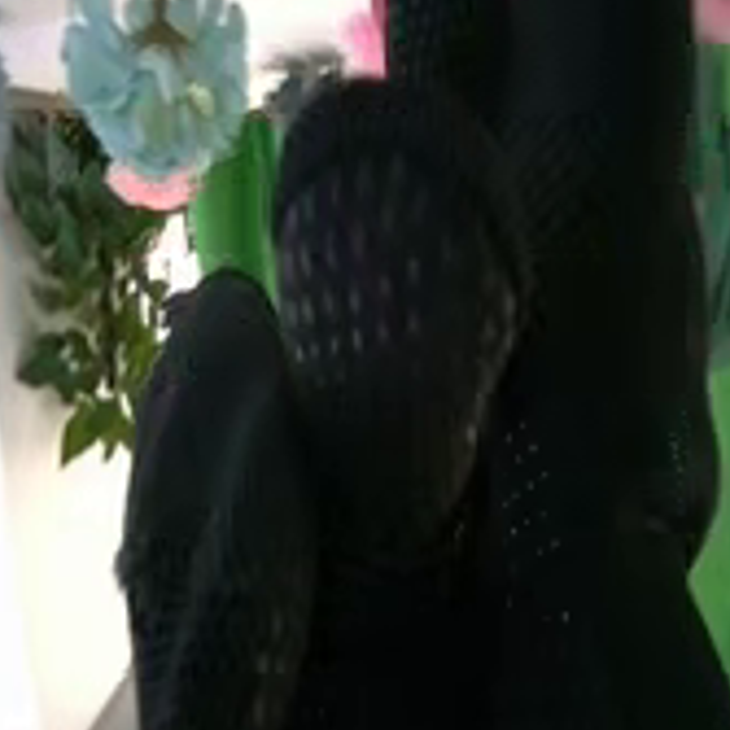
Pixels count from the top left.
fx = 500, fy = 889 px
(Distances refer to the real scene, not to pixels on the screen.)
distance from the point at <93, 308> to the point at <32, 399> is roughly 0.34 m
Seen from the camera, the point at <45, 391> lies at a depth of 2.46 m.
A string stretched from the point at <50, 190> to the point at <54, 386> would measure 0.52 m.
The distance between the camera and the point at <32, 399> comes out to 2.40 m.
